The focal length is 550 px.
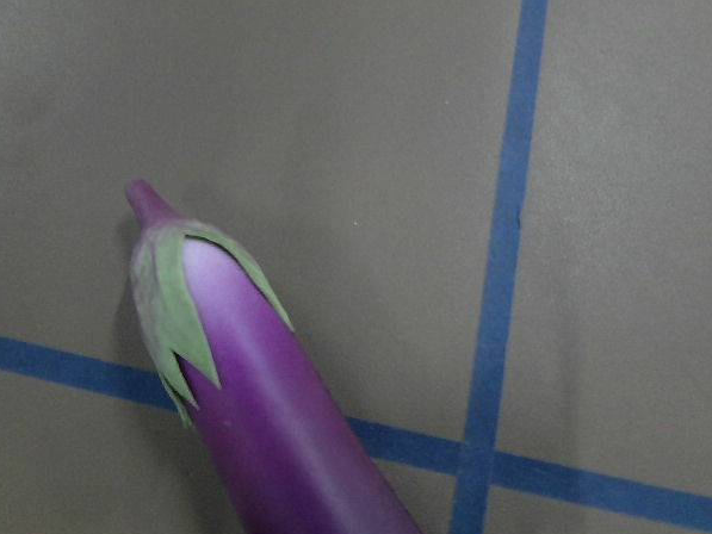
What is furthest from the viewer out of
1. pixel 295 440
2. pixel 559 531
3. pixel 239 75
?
pixel 239 75

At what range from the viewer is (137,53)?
207mm

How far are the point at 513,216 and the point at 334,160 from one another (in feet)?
0.211

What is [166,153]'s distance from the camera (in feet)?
0.641

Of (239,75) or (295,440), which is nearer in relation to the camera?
(295,440)

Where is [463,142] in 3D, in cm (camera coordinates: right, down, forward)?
(3.8, -4.4, 19.6)

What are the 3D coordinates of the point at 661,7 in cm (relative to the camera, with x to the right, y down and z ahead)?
(11.6, -9.8, 21.0)

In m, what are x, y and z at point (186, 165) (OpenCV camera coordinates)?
(-0.059, -0.036, 0.194)

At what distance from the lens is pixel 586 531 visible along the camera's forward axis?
0.526 feet

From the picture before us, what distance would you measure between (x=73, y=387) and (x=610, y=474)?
0.545ft

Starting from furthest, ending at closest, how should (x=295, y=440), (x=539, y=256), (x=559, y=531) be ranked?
1. (x=539, y=256)
2. (x=559, y=531)
3. (x=295, y=440)

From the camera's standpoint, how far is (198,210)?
18.9 cm

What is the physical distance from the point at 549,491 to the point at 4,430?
0.547 feet

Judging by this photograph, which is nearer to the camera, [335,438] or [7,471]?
[335,438]

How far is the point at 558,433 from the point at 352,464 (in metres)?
0.078

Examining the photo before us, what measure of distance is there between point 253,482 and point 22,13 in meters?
0.203

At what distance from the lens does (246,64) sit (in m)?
0.205

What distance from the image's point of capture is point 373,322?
7.00 inches

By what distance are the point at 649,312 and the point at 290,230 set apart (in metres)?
0.120

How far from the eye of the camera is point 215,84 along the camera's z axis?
7.99 inches

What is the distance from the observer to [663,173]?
0.192 metres

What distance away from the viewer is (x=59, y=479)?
0.165m
